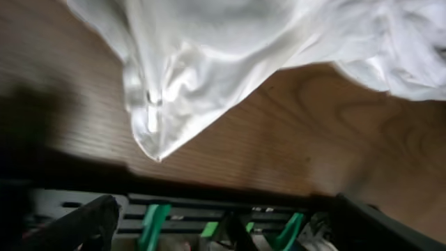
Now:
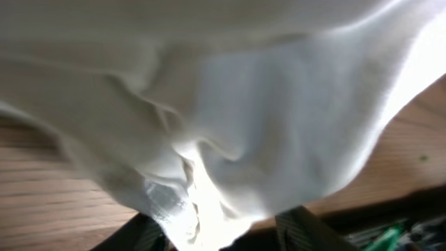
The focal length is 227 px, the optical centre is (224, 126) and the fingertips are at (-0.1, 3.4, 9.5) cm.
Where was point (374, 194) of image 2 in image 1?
[283, 182]
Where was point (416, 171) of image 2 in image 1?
[307, 169]
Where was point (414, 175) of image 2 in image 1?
[307, 174]
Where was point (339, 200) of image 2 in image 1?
[258, 177]
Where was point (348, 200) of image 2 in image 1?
[265, 181]
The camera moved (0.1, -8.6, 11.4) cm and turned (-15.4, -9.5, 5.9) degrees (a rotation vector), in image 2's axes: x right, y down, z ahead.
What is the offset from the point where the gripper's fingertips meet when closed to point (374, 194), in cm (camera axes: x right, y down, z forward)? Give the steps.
Match in image 1: (283, 182)
Lens distortion: small
With the camera's turn undone = (283, 182) rotated by (15.4, 9.5, -5.9) degrees = (326, 113)
Parallax in y = 113 - 194 = -81 px
Pixels from centre = 113 - 126 = -13 px
Depth = (focal length * move down - pixels from centre * move ahead) / parallax = (227 * (-8.6) - (-13) * 11.4) / (-81) = (-1952.2 - (-148.2)) / (-81) = -1804 / (-81) = 22.3 cm
Right of the camera = (x - centre x) * depth / focal length = (374 - 224) * 22.3 / 227 = 14.7 cm
Down from the camera = (y - centre y) * depth / focal length = (194 - 126) * 22.3 / 227 = 6.7 cm
Offset = (right, down, depth) - fingertips = (14.7, 6.7, 22.3) - (-0.1, 3.4, 9.5) = (14.8, 3.3, 12.8) cm
Between the fingers? no
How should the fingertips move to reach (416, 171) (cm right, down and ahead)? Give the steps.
Match in image 1: (307, 169)
Lens distortion: small
With the camera's turn undone = (307, 169) rotated by (15.4, 9.5, -5.9) degrees = (353, 97)
Parallax in y = 97 - 171 = -74 px
Pixels from centre = 97 - 126 = -29 px
Depth = (focal length * move down - pixels from centre * move ahead) / parallax = (227 * (-8.6) - (-29) * 11.4) / (-74) = (-1952.2 - (-330.6)) / (-74) = -1621.6 / (-74) = 21.9 cm
Right of the camera ≈ 18.7 cm
Down from the camera ≈ 4.4 cm
Offset = (right, down, depth) - fingertips = (18.7, 4.4, 21.9) - (-0.1, 3.4, 9.5) = (18.8, 1.0, 12.4) cm
Between the fingers? no
